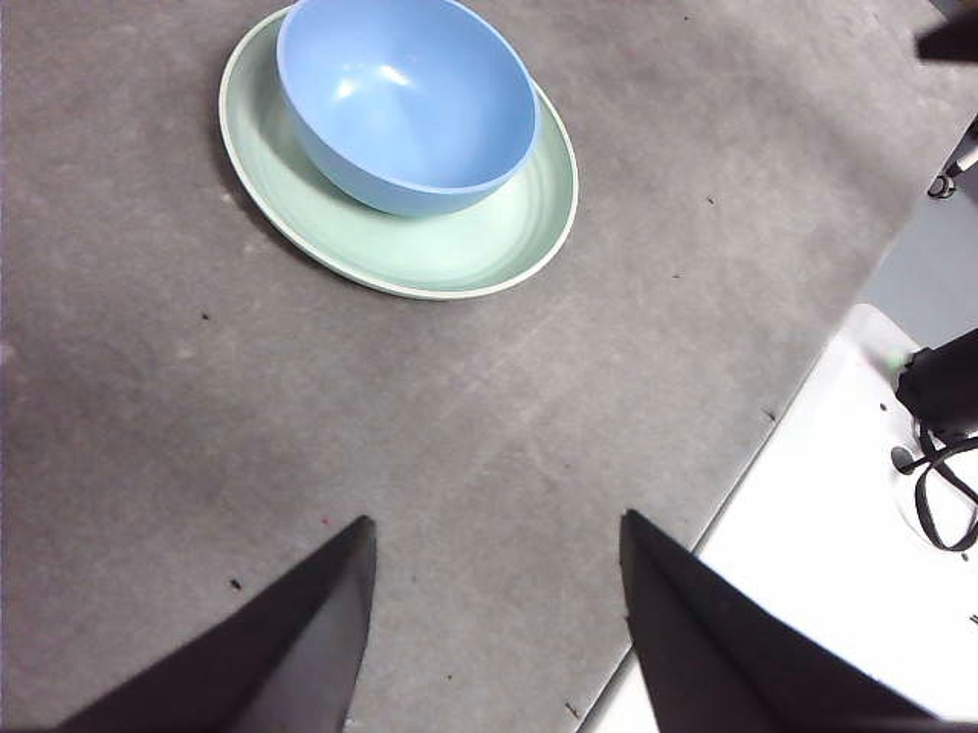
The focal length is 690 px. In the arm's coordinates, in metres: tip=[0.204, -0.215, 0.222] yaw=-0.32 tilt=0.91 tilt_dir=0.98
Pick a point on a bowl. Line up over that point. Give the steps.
Bowl: pixel (405, 100)
Going straight down, the gripper lands at: (348, 663)
Gap right in the picture ≈ 0.000 m
Gap up in the picture ≈ 0.306 m
Picture right, in the arm's axes = (cos(yaw), sin(yaw)) = (cos(-0.32), sin(-0.32)) = (0.949, -0.315)
Picture up, in the arm's axes = (-sin(yaw), cos(yaw)) = (0.315, 0.949)
Move = gap right * picture right + gap up * picture up = 0.000 * (0.949, -0.315) + 0.306 * (0.315, 0.949) = (0.096, 0.290) m
New position = tip + move = (0.204, -0.215) + (0.096, 0.290) = (0.300, 0.075) m
Distance to move = sqrt(0.096^2 + 0.290^2) = 0.305 m
Lined up already (within 0.02 m)? 0.305 >= 0.02, so no
